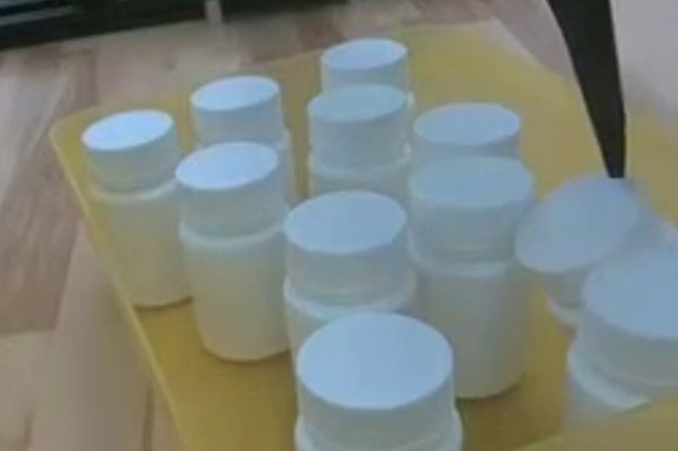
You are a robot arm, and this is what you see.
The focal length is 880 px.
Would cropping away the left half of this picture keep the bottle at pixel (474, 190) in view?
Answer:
yes
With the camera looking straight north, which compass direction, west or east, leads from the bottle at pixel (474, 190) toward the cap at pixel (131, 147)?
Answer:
west
